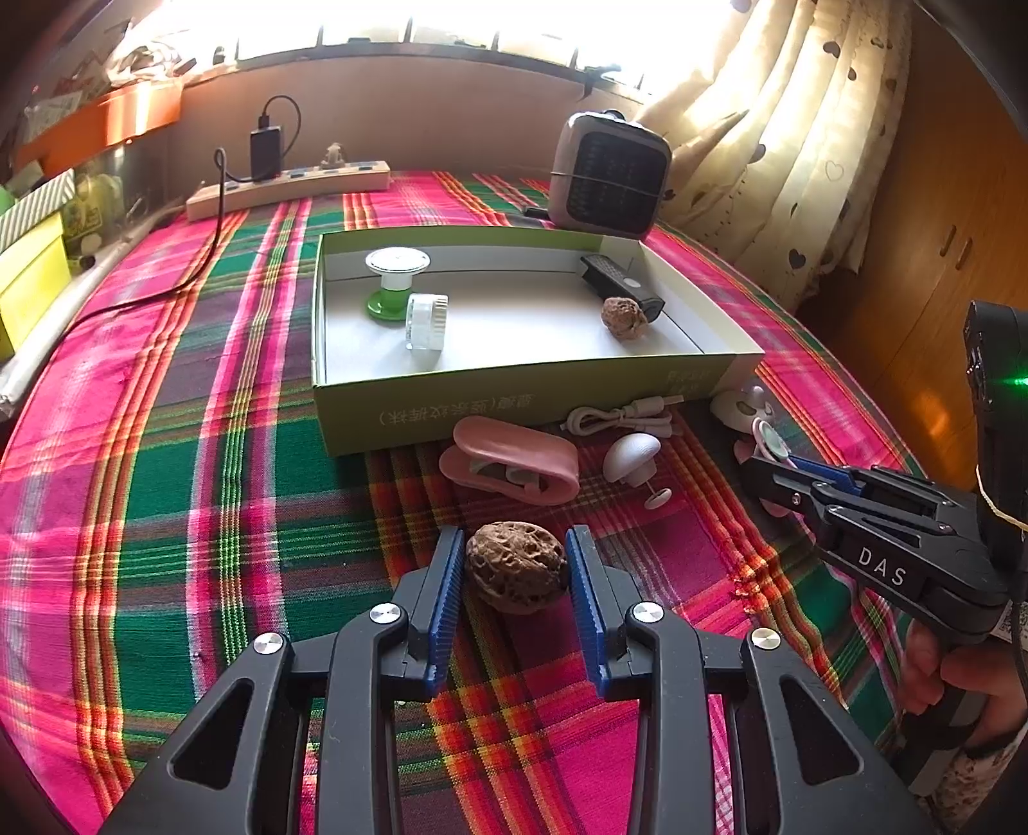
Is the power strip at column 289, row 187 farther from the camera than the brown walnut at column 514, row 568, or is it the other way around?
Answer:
The power strip.
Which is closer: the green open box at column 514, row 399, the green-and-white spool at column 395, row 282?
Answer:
The green open box.
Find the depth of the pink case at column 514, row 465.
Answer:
~128 millimetres.
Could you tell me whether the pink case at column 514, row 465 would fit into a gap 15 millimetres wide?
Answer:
No.
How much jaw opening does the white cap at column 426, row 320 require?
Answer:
~18 millimetres.
